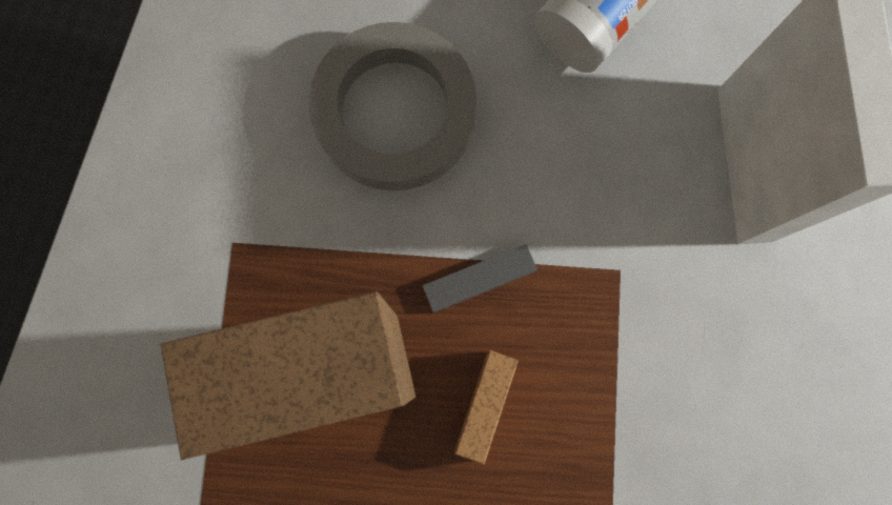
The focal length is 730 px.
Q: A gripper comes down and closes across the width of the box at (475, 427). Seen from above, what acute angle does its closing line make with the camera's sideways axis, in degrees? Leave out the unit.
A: 19
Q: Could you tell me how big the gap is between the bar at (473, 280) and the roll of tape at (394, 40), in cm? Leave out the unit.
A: 6.7
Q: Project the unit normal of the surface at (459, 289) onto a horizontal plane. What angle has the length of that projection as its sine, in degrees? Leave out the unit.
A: 0
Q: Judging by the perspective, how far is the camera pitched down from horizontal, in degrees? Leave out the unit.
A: 80
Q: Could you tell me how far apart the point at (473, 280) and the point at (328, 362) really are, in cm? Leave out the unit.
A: 16.9
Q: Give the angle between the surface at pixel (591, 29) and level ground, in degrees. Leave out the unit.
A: 25
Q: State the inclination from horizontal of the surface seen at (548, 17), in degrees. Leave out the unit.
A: 89
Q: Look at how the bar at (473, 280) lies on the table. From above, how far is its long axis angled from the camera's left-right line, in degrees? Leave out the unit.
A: 22
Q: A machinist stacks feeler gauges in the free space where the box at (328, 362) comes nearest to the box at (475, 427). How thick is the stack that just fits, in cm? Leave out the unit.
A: 3.6
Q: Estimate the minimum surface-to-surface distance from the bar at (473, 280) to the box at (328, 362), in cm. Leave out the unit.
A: 2.4
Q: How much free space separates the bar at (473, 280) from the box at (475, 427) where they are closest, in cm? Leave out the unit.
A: 3.8
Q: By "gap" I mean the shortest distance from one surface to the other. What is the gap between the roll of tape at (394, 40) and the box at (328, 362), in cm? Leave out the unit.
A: 8.8
